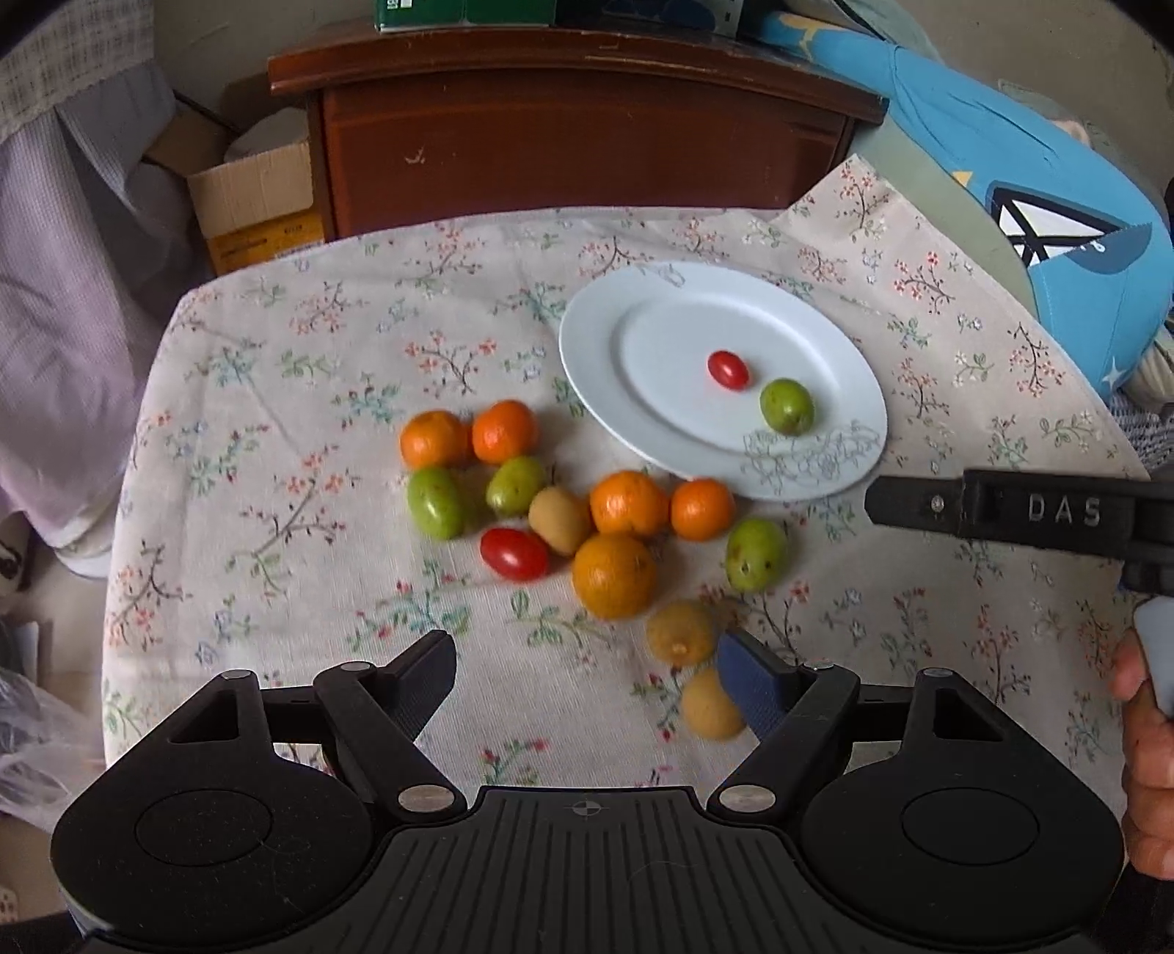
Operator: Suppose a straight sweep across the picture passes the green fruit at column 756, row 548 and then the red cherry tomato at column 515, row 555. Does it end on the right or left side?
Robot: left
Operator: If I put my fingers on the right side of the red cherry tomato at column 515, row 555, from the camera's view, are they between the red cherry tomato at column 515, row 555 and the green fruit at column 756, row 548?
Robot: yes
